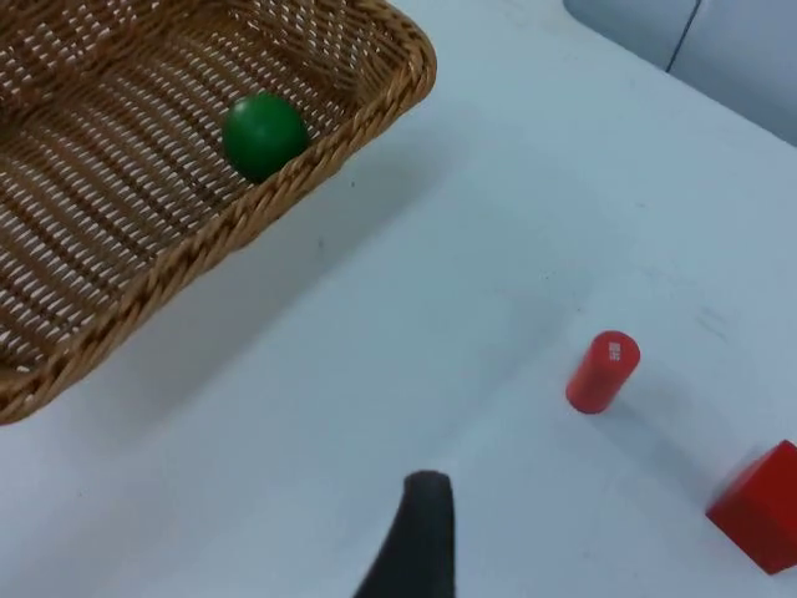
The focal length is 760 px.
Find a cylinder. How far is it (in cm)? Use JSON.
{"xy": [604, 371], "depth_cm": 44.7}
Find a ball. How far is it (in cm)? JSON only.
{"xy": [264, 136], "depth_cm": 45.7}
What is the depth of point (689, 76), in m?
0.70
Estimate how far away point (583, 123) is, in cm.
62.7
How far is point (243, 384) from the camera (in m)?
0.49
